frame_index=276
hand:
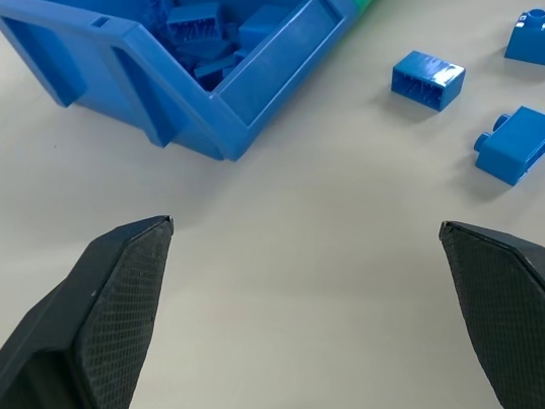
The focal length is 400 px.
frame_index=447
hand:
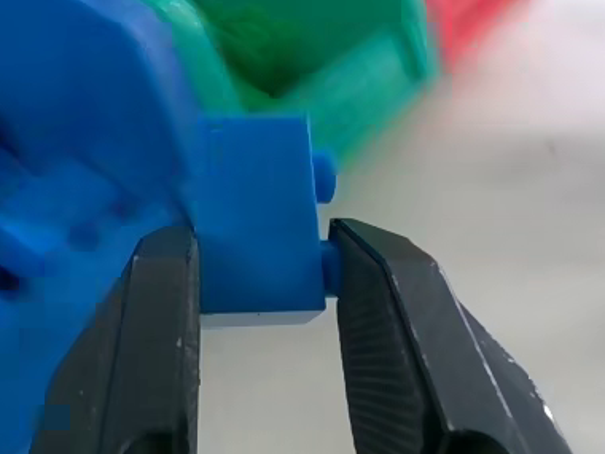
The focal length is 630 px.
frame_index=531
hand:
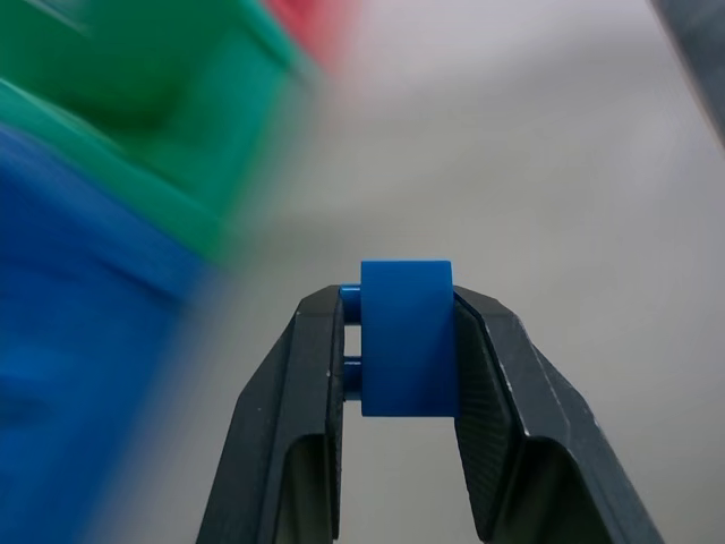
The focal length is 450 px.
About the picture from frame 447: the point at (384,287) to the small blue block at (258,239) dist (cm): 2.6
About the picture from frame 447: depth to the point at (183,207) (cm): 14.1
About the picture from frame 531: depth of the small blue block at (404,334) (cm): 8.5
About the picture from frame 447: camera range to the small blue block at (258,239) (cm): 9.5
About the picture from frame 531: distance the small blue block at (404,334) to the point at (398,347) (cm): 0.3
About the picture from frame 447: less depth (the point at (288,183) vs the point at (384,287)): point at (384,287)
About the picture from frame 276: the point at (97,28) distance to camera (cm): 16.5
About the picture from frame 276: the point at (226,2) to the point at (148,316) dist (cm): 24.5
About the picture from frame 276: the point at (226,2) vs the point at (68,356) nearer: point at (68,356)
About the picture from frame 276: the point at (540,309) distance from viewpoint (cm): 6.5
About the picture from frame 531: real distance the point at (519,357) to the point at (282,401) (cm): 3.6
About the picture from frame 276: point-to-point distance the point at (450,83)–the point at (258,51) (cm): 9.9
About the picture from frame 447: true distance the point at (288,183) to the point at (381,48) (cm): 13.2
